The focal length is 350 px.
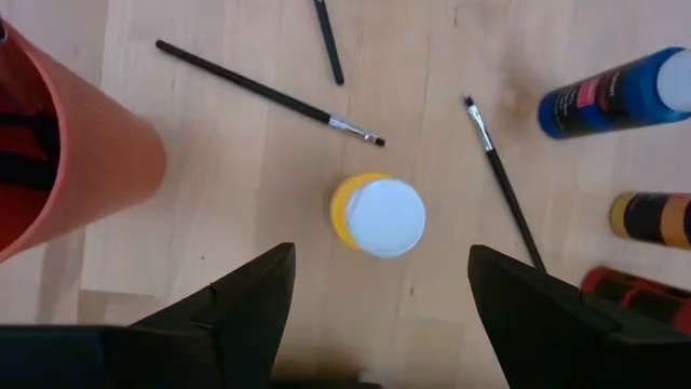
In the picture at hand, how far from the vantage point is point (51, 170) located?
0.150m

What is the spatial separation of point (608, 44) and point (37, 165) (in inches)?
13.13

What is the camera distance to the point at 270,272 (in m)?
0.082

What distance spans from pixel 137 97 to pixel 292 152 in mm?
92

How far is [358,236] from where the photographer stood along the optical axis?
0.118 meters

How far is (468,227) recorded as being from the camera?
227 millimetres

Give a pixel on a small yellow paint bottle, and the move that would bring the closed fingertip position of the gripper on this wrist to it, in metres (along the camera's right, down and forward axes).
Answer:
(377, 216), offset (0.000, -0.013, 0.009)

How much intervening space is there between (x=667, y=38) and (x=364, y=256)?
0.260 m

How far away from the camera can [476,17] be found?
0.729ft

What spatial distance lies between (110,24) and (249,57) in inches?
3.06

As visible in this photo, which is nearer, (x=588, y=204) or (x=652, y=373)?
(x=652, y=373)

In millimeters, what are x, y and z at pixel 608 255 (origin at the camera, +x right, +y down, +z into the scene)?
(182, 40, 242)

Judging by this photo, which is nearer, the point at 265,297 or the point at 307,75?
the point at 265,297

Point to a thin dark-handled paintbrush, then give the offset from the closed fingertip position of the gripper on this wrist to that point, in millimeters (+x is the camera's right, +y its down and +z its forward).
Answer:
[265, 92], offset (-59, -80, 93)

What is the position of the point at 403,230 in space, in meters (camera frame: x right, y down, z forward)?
(0.019, 0.011, 0.119)

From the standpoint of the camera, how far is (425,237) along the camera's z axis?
0.734 feet

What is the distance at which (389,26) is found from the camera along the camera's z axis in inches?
8.47

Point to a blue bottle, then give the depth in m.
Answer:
[615,96], 0.172 m

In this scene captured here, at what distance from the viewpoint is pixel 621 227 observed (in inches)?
9.19

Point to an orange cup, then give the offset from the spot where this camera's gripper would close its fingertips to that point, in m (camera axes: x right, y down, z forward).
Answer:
(65, 162), offset (-0.089, -0.029, -0.013)
